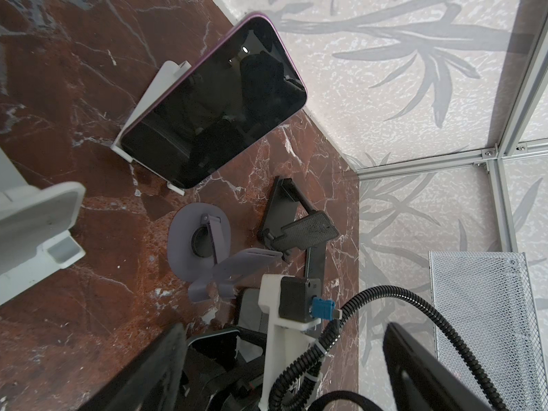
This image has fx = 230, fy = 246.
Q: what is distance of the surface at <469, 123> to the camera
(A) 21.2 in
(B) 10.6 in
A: A
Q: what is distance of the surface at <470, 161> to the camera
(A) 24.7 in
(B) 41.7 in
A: A
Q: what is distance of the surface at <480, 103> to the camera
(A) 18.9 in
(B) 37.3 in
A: A
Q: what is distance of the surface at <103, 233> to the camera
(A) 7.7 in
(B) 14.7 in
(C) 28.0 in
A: A
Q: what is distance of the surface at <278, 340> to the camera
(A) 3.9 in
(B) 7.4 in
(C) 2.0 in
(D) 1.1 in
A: B
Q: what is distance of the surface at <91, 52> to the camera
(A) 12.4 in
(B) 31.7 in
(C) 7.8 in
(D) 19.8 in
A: C
